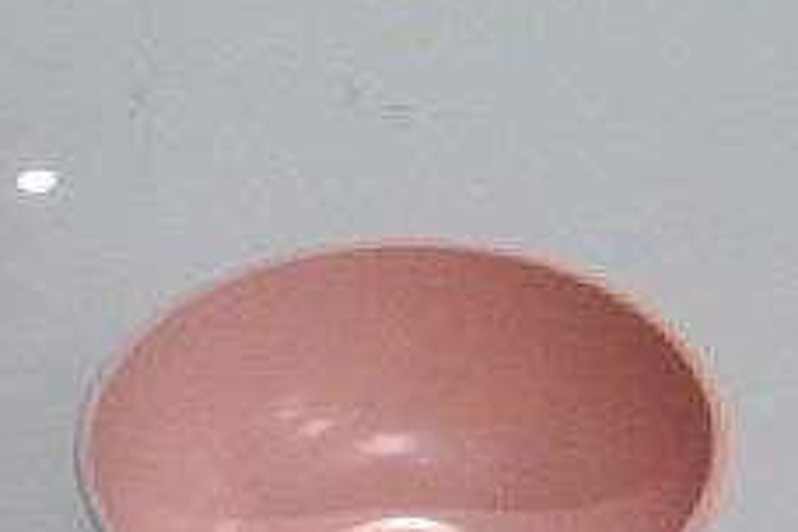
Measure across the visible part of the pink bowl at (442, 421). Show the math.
Actual size ≈ 13.3 cm
Edges: (78, 455), (718, 463)
Size in pixels = √((718 - 78)² + (463 - 455)²) = 640 px
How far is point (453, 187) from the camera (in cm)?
55.6
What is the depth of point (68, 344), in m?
0.480
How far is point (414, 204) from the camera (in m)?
0.545
